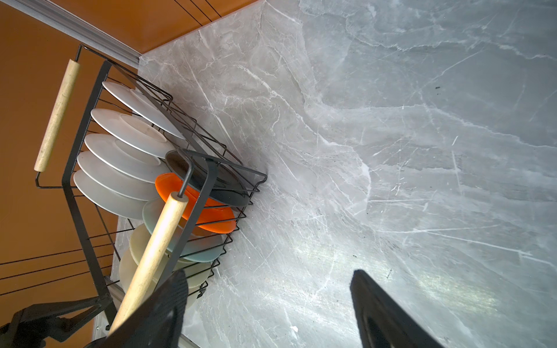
Which way should the wrist camera pan, left or right, to bring the cream plate located at <122, 206> to the middle of the image?
left
Would someone who claims the cream plate located at <122, 206> lies right of the image centre be mistaken?
yes
If the photo were rotated 180 degrees, which side would the orange plate located at <169, 183> end up on, right or left?
right
